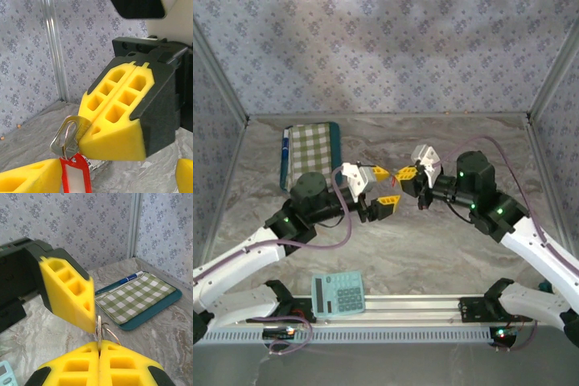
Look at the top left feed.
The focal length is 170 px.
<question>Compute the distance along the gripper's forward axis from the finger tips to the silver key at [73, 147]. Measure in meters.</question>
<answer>Ignoring sideways offset, the silver key at [73, 147] is ahead of the fingertips along the gripper's pointing direction by 0.007 m.</answer>
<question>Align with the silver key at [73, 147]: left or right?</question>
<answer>With the gripper as reference, the silver key at [73, 147] sits to the left.</answer>
